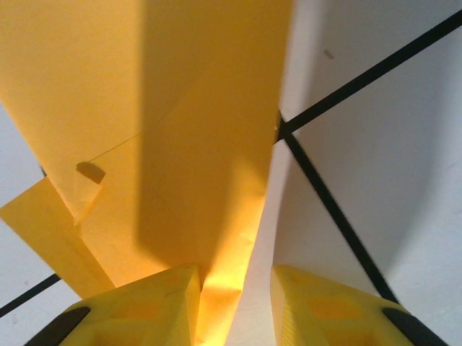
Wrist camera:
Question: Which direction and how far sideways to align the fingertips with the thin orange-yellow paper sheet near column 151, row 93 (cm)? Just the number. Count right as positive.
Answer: -2.8

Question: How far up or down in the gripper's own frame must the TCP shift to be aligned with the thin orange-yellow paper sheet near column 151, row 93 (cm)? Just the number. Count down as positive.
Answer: -5.4

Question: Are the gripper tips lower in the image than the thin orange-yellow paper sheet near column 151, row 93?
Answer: yes

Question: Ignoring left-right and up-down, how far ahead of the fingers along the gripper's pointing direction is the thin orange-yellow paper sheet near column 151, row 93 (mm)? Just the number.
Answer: 28

